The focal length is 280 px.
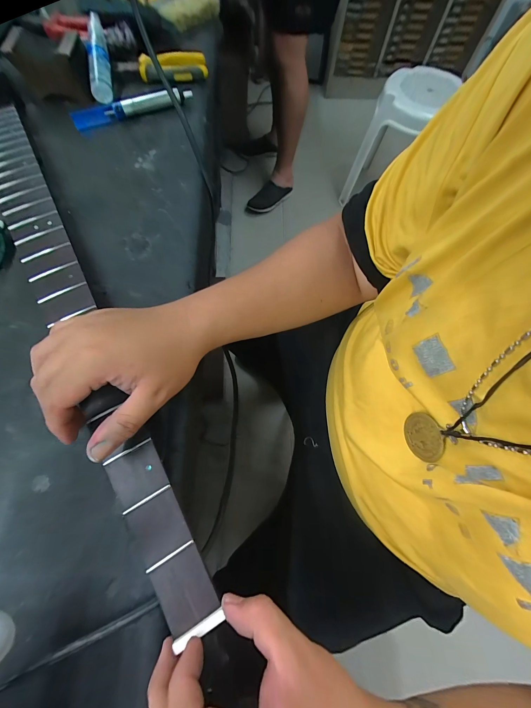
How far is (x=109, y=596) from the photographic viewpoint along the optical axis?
222mm

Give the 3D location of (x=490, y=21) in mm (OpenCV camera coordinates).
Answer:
(1168, -1724, 1442)

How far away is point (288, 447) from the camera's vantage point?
1023 mm

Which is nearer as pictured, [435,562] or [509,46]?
[509,46]

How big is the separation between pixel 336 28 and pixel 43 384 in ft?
6.738

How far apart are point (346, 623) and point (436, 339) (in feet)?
1.396

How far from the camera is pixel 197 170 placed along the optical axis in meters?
0.395

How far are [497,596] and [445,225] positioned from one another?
28.0 centimetres

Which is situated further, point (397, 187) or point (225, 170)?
point (225, 170)

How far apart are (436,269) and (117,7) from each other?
0.815 metres

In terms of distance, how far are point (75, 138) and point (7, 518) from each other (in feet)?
1.636

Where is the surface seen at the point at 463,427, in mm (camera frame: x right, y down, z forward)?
(157, 59, 220)

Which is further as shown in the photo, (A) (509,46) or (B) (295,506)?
(B) (295,506)

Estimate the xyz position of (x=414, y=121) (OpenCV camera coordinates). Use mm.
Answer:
(575, -900, 1074)

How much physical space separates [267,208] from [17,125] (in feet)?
3.637

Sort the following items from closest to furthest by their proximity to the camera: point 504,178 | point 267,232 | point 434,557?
1. point 504,178
2. point 434,557
3. point 267,232

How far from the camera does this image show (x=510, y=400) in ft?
0.599

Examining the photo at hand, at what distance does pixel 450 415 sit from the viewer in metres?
0.234

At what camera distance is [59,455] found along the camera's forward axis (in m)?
0.257

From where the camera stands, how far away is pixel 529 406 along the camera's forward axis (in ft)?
0.564

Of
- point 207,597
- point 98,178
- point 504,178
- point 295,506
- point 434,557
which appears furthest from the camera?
point 295,506

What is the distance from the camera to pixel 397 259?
27.3 cm

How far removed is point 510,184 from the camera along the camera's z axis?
17.3 cm
